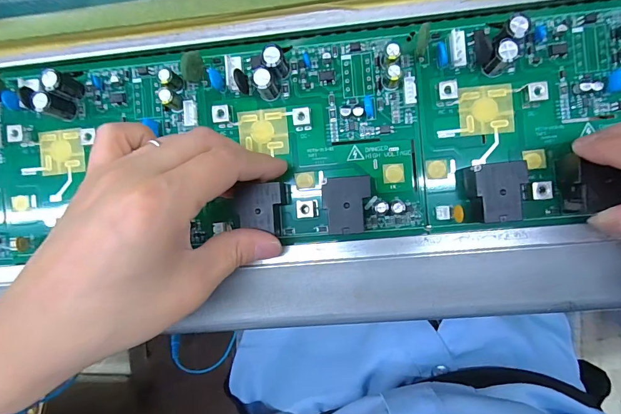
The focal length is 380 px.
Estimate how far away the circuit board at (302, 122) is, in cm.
21.7
